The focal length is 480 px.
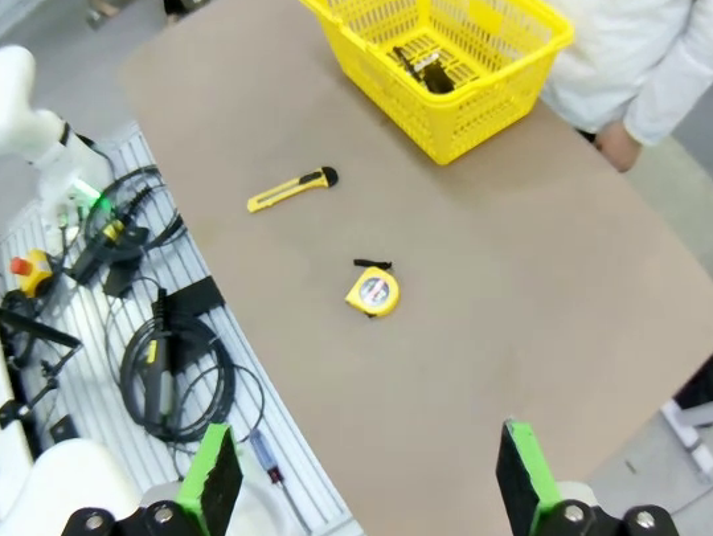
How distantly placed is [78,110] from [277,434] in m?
2.43

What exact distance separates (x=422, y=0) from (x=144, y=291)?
0.75 m

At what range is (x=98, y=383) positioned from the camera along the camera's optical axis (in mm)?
812

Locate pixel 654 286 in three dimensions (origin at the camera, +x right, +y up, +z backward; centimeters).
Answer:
(41.4, -2.2, -58.0)

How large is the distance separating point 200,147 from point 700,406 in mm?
1443

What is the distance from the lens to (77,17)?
2.82 meters

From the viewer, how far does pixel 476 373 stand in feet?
1.89

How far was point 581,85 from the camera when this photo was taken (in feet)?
2.21

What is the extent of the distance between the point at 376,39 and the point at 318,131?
21.0 cm

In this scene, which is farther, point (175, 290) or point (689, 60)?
point (175, 290)

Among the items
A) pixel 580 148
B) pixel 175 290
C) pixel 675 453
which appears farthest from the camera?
pixel 675 453

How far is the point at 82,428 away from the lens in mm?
779

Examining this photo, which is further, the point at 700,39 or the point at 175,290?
the point at 175,290

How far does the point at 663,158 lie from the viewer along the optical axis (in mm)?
1688

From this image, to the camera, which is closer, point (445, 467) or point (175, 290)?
point (445, 467)

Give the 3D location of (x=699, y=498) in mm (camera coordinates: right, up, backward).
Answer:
(1152, -761, -1182)

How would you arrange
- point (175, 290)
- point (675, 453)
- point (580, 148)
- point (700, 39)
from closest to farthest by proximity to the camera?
point (700, 39) → point (580, 148) → point (175, 290) → point (675, 453)

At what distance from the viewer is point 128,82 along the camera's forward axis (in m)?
0.92

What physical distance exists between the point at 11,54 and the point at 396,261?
2.516 ft

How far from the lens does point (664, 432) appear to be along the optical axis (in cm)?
129.9

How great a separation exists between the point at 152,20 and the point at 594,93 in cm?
278.1

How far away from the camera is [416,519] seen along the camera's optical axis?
519 millimetres

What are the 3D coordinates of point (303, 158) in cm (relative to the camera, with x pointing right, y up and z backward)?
(-8.4, 17.5, -74.9)
